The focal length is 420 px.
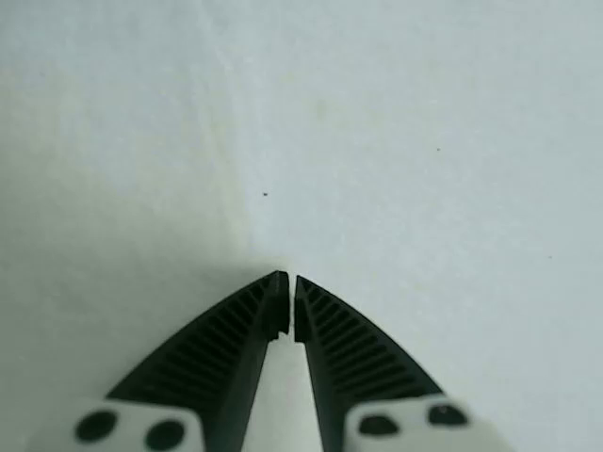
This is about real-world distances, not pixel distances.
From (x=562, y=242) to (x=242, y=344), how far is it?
12.1cm

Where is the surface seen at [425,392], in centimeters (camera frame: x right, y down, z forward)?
(2.3, 3.3, 8.5)

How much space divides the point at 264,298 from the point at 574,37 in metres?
0.14

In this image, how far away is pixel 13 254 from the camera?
0.11 meters

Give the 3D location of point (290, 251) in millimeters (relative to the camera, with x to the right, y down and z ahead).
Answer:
(-6, 8, 129)

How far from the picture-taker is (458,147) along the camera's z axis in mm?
141

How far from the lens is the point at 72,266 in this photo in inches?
4.54

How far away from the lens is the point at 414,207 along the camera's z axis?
5.45 inches

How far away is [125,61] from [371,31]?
72mm

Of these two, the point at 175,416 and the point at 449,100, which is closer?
the point at 175,416

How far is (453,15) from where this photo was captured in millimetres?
137

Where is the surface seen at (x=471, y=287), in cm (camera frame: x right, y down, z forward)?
(5.5, 2.1, 14.5)

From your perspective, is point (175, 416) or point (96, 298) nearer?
point (175, 416)

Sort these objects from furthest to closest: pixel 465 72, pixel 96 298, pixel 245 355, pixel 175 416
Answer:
pixel 465 72
pixel 96 298
pixel 245 355
pixel 175 416

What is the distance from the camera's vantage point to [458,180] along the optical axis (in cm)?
14.1

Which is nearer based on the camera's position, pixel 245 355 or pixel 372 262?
pixel 245 355

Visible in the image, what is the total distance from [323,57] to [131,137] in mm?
60

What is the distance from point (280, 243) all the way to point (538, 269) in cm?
9.3

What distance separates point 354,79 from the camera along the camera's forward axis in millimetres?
131

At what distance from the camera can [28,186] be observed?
11.2cm

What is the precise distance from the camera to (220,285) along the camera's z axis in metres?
0.12

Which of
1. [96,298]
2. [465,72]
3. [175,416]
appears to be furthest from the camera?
[465,72]
